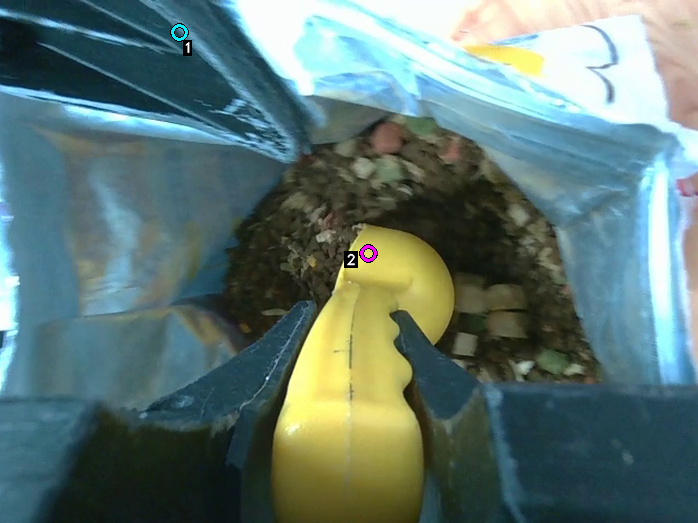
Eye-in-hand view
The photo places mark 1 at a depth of 0.10 m.
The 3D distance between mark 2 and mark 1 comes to 0.10 m.
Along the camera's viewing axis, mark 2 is 0.17 m out.
